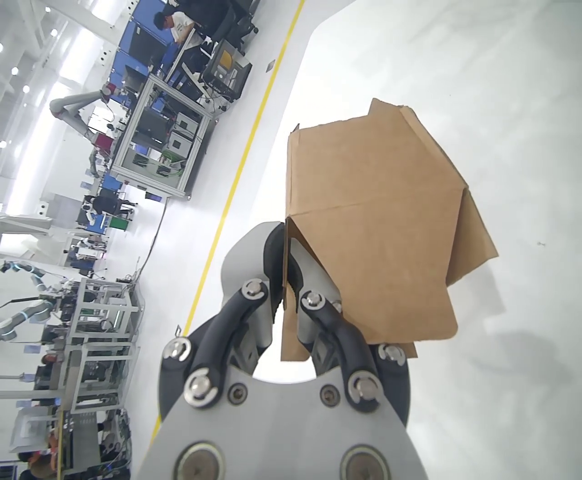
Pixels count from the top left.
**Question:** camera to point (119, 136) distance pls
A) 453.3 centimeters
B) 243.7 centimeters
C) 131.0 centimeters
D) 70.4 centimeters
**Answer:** B

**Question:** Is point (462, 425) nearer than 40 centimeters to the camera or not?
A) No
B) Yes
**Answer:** B

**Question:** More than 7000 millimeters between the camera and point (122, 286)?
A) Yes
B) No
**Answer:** B

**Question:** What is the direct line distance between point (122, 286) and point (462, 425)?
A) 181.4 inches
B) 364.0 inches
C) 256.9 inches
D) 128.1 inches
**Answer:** A

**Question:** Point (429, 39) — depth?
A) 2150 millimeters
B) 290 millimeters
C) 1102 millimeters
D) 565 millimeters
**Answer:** B

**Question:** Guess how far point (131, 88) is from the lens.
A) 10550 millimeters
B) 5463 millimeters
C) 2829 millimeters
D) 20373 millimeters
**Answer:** C

